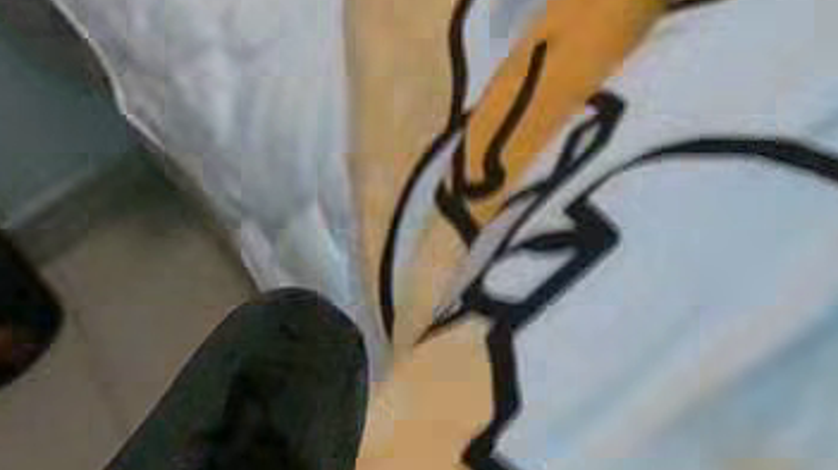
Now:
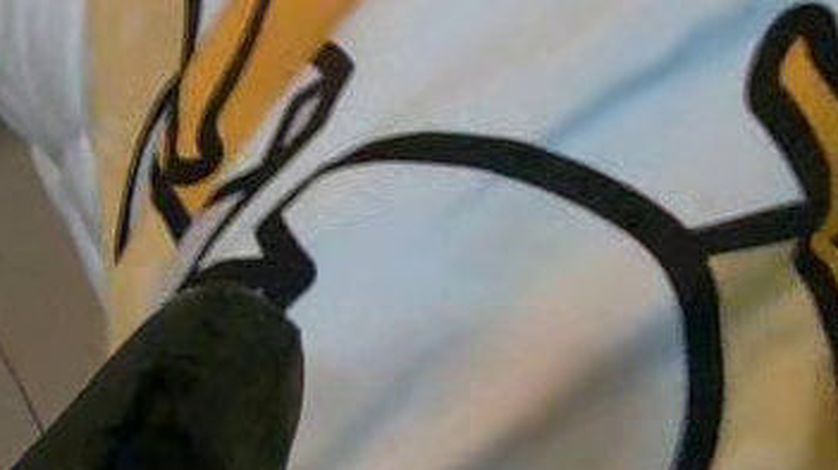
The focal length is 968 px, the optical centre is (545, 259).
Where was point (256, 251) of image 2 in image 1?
[569, 225]
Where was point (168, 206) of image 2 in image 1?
[458, 217]
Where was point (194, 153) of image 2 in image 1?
[481, 177]
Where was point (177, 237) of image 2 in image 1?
[469, 240]
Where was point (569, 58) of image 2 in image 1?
[817, 85]
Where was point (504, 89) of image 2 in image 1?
[765, 108]
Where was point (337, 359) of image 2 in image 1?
[647, 290]
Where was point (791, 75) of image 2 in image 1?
out of view
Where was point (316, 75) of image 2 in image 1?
[592, 112]
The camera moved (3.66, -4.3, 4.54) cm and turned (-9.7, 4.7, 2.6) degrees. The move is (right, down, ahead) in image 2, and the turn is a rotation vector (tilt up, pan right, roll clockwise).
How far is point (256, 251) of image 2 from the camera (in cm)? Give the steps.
In image 1: (569, 225)
Lens distortion: small
With the camera's turn undone = (569, 225) rotated by (9.7, -4.7, -2.6) degrees = (484, 59)
Parallax in x = 484 − 256 = 228 px
Pixels from centre = 484 − 545 = -61 px
Depth = (focal length × move right − pixels from centre × move ahead) ÷ parallax = (968 × 3.66 − (-61) × 4.54) ÷ 228 = (3542.88 − (-276.94)) ÷ 228 = 3819.82 ÷ 228 = 16.8 cm
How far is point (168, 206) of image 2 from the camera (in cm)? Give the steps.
In image 1: (458, 217)
Lens distortion: small
With the camera's turn undone = (458, 217) rotated by (9.7, -4.7, -2.6) degrees = (369, 55)
Parallax in x = 369 − 168 = 201 px
Pixels from centre = 369 − 545 = -176 px
Depth = (focal length × move right − pixels from centre × move ahead) ÷ parallax = (968 × 3.66 − (-176) × 4.54) ÷ 201 = (3542.88 − (-799.04)) ÷ 201 = 4341.92 ÷ 201 = 21.6 cm
